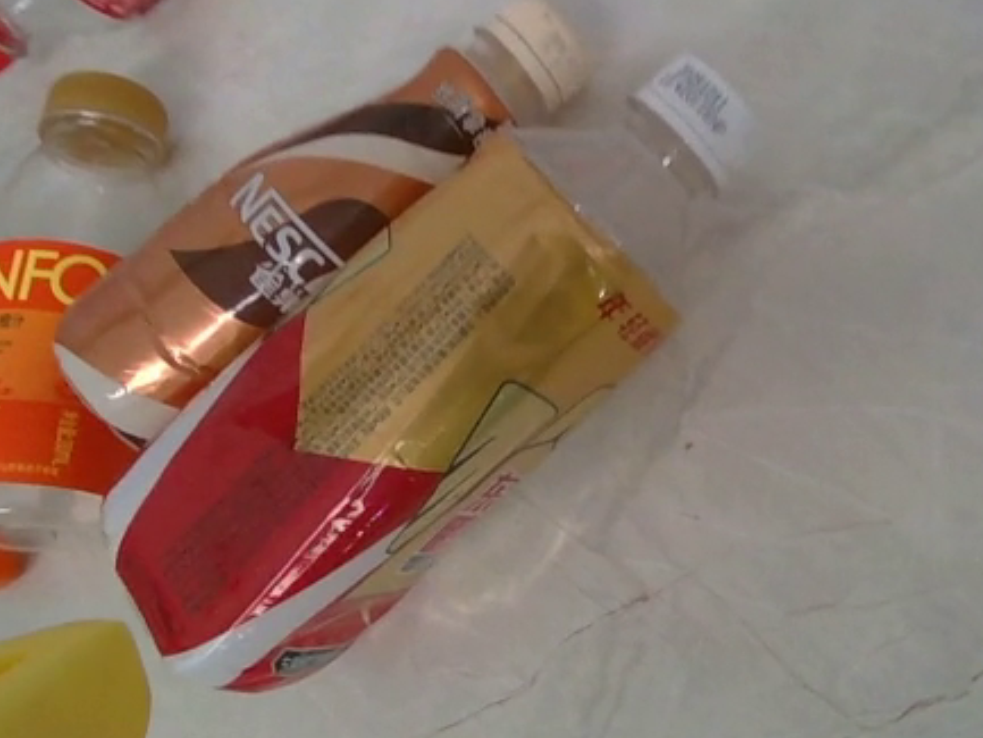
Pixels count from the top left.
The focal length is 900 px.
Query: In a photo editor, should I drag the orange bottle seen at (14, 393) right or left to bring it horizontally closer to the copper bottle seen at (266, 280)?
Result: right
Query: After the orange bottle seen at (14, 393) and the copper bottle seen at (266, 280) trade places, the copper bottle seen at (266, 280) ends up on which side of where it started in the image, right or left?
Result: left
